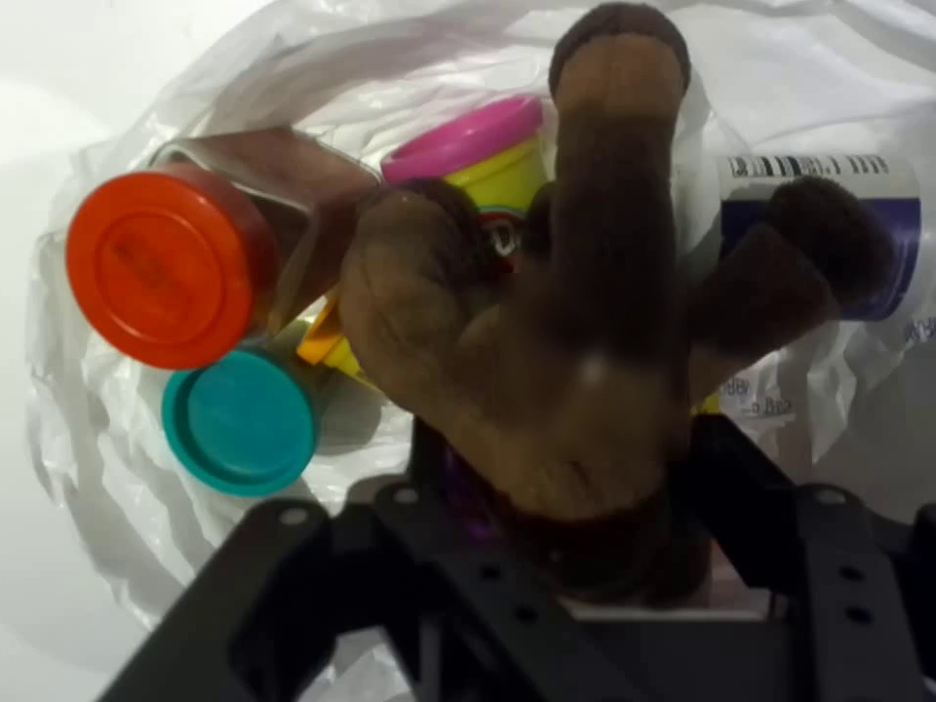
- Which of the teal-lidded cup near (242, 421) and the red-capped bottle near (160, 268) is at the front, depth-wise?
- The red-capped bottle.
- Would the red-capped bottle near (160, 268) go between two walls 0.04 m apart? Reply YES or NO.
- NO.
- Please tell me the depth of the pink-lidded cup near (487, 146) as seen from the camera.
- About 194 mm.
